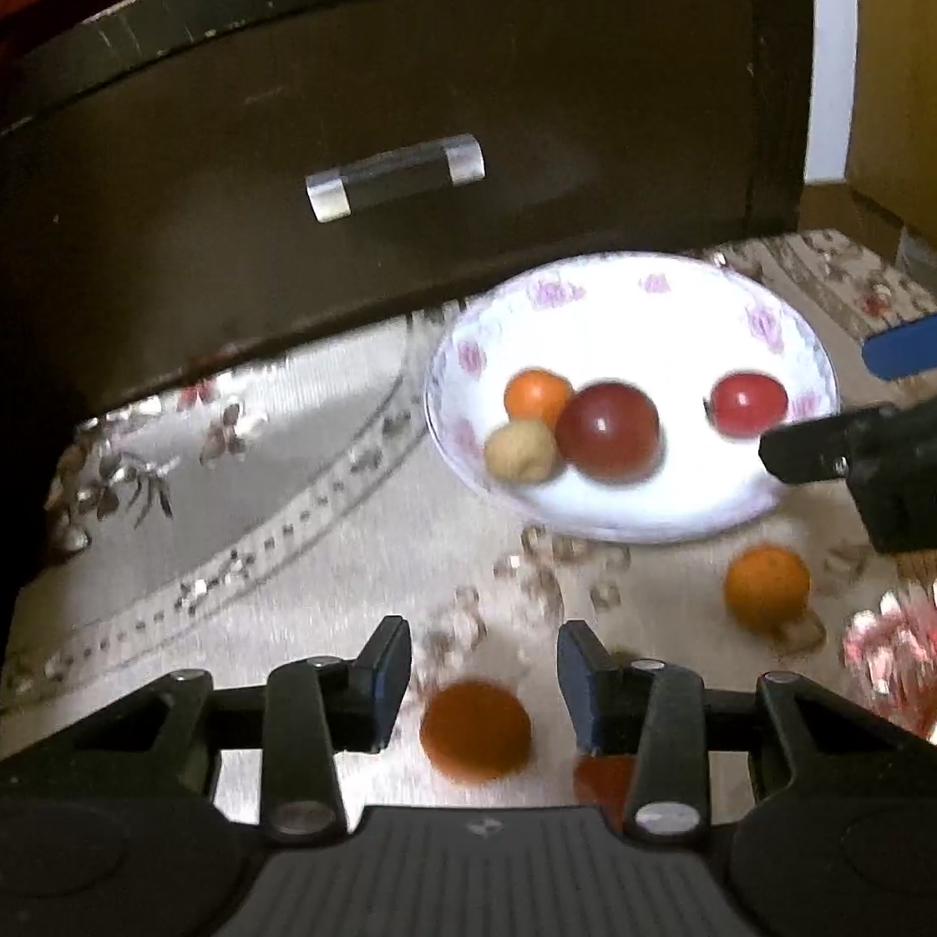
> Can you tell how far the red fruit located at (x=610, y=423) is from the camera (m)? Answer in JSON.
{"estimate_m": 0.222}
> Can you tell how far the white floral plate is from the camera (m)? Answer in JSON.
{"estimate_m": 0.298}
> Can you tell how far the small red tomato located at (x=744, y=404) is from the camera (m)? Answer in JSON.
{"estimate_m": 0.235}
> Please check if the red fruit located at (x=610, y=423)'s width goes beyond 0.02 m. Answer in JSON.
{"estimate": true}
> From the white floral plate located at (x=666, y=325), how far is the small red tomato located at (x=744, y=404) (m)? Answer in JSON.
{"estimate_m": 0.081}
